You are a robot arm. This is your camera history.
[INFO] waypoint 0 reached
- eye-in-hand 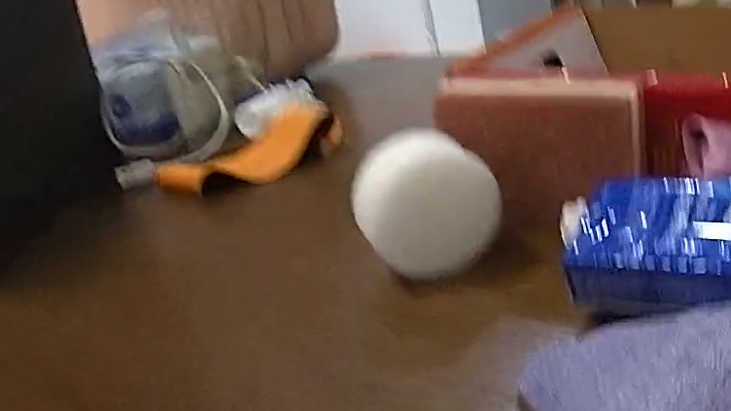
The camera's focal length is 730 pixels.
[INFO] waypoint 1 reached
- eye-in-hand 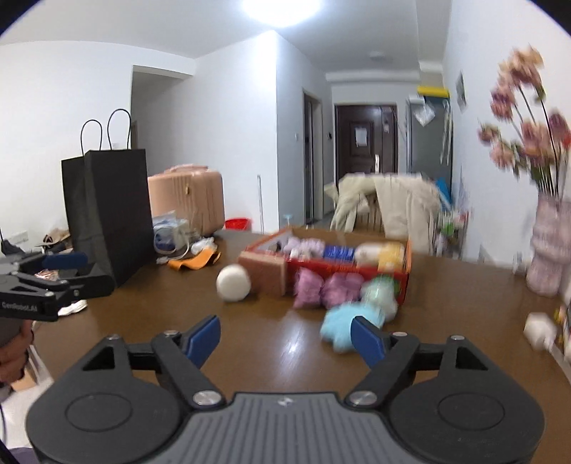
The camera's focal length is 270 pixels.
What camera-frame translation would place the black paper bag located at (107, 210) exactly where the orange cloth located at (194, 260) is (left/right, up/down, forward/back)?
Right: 17.1 centimeters, down: 11.7 centimeters, forward: 16.5 centimeters.
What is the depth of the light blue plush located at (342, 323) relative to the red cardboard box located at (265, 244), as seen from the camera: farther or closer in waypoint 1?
Closer.
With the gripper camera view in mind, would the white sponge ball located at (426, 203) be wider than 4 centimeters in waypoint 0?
Yep.
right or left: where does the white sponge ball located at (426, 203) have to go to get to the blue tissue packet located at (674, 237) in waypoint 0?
Right.
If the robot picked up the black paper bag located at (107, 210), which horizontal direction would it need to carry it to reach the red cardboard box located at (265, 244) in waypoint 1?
Right.
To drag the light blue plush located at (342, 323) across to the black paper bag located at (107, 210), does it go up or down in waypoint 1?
Up.
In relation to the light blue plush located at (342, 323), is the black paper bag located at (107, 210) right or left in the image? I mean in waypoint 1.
Left.
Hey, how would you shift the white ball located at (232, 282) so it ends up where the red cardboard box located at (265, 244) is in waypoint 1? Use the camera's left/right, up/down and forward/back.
Right: 4.8 centimeters, up: 7.7 centimeters, forward: 14.7 centimeters.
